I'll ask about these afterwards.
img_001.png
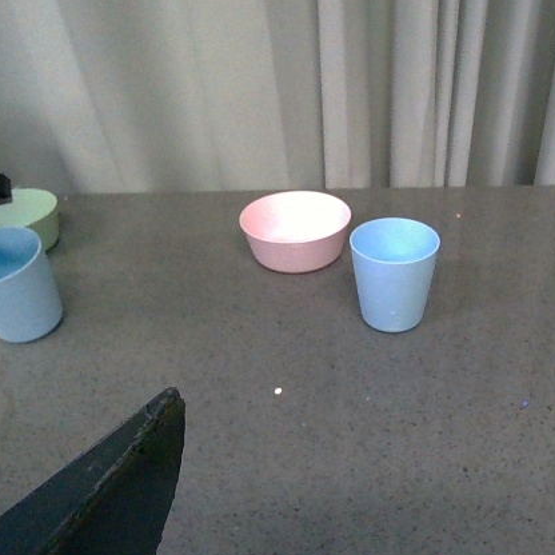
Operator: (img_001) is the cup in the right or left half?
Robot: right
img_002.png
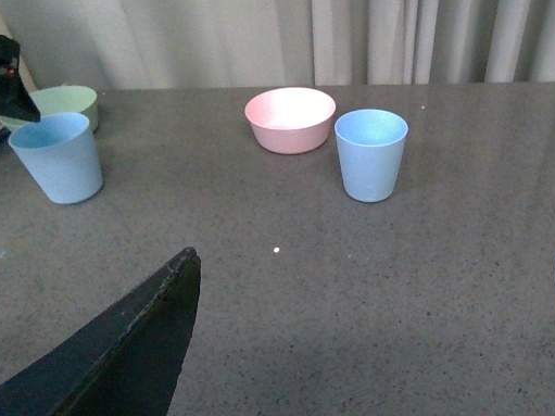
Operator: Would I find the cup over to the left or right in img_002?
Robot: right
